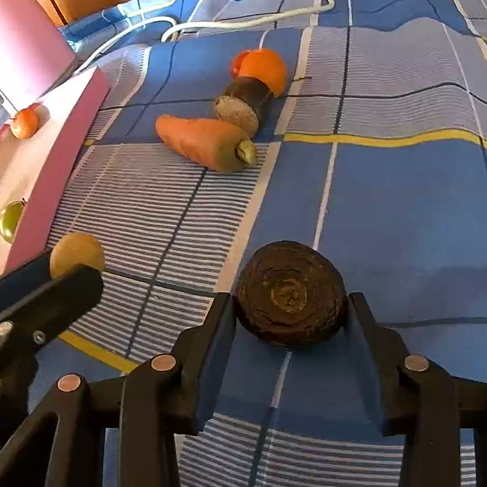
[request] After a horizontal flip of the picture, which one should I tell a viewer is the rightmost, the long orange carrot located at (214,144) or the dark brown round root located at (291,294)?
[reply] the long orange carrot
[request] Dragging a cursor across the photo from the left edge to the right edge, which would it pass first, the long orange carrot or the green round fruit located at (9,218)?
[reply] the green round fruit
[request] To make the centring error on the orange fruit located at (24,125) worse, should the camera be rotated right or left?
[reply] right
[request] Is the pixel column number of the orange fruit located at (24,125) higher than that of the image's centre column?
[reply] no
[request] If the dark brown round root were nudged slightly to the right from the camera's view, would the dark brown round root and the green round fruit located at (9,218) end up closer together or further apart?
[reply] further apart
